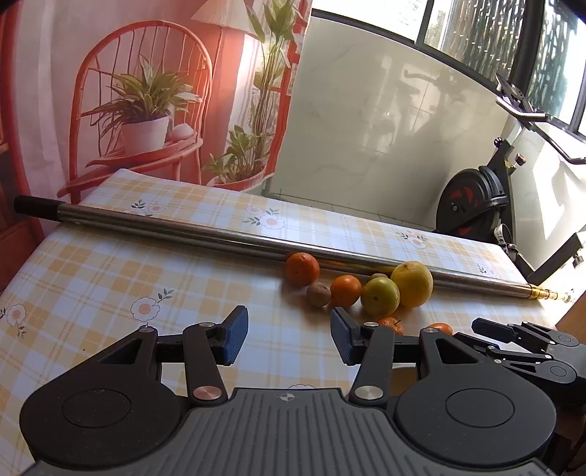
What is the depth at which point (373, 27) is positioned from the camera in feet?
3.21

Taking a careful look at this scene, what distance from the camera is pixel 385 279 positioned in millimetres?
290

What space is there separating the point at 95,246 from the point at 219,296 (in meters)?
0.18

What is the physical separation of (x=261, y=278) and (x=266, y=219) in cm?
12.5

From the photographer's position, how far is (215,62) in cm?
60.7

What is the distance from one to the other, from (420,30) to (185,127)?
131.6cm

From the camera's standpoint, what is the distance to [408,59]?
101.0 centimetres

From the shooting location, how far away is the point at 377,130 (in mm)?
1250

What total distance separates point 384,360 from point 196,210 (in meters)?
0.37

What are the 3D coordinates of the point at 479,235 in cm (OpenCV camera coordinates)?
(85.6, -5.8, 101.2)

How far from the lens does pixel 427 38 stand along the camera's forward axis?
1009 mm

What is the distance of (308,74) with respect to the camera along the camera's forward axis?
1.08m

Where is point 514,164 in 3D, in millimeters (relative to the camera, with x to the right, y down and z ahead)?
(970, -359, 837)

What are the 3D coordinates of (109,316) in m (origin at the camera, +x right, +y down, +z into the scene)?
(-0.177, 0.068, 0.225)

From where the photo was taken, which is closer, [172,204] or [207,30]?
[172,204]

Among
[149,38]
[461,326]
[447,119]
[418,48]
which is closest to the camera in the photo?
[461,326]

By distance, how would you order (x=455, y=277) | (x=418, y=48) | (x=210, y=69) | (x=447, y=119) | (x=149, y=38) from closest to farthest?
(x=455, y=277)
(x=149, y=38)
(x=210, y=69)
(x=418, y=48)
(x=447, y=119)

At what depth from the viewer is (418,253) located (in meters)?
0.43

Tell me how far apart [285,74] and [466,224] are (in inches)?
41.02

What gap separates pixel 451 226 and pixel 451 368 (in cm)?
138.2

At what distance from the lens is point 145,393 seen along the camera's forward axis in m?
0.06

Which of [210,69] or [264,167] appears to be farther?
[264,167]

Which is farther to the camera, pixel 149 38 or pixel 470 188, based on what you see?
pixel 470 188
